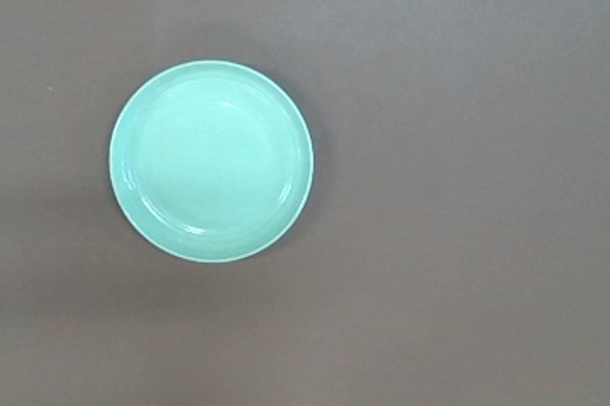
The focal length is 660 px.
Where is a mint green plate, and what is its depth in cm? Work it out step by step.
Location: (212, 144)
Edge pixels: (110, 160), (312, 160)
Apparent size = 312 - 110 = 202 px
Real size ≈ 19.7 cm
Distance = focal length * real size / apparent size = 660 * 19.7 / 202 = 64.4 cm
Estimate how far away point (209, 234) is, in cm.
66.6
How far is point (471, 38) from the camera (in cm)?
63.1
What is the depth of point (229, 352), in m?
0.699
